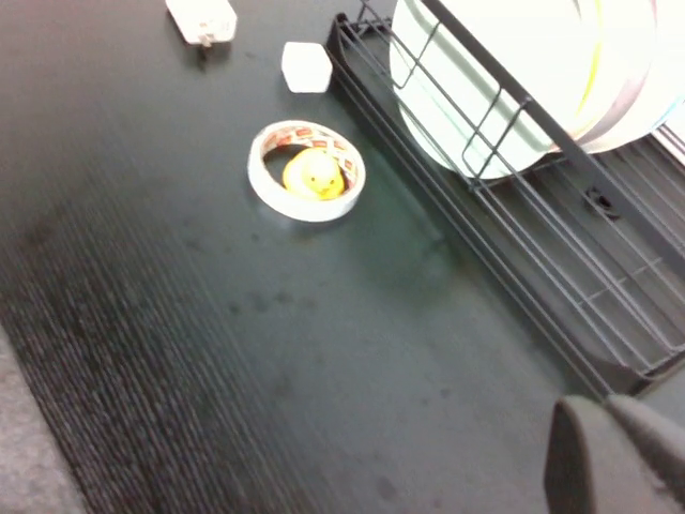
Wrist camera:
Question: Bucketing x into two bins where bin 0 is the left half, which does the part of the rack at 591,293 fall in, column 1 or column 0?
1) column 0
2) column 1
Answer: 2)

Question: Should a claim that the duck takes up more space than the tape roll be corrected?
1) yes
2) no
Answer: 1)

